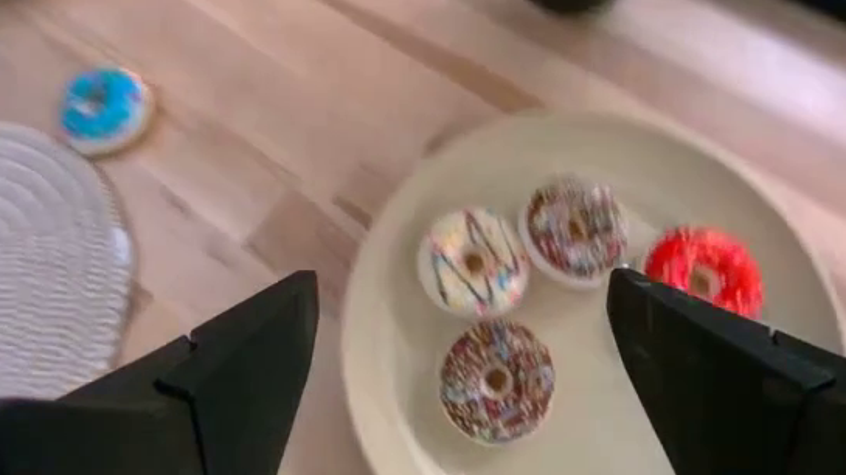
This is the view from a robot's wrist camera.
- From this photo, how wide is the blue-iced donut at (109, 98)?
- Roughly 1.8 inches.
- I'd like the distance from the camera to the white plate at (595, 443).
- Roughly 8.7 inches.
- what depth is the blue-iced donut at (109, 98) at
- The depth is 10.4 inches.
